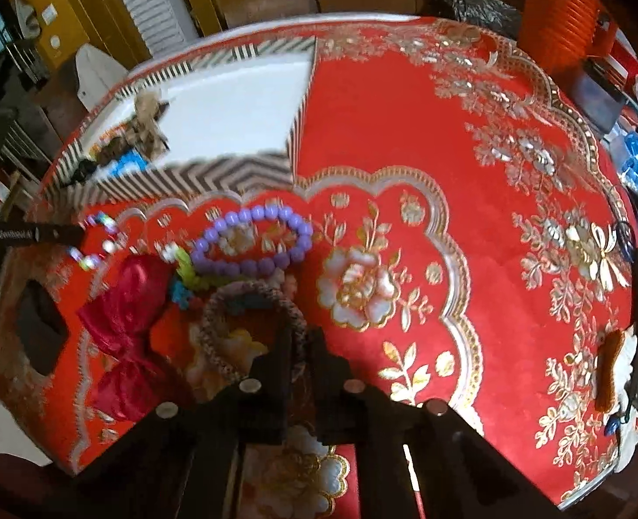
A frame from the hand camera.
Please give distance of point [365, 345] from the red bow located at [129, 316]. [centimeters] 13.9 cm
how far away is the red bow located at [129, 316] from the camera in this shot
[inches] 5.1 in
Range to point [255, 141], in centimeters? 20.9 cm
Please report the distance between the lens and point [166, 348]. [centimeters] 14.1 cm
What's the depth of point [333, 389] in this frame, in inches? 2.9 in
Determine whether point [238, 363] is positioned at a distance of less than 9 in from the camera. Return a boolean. true
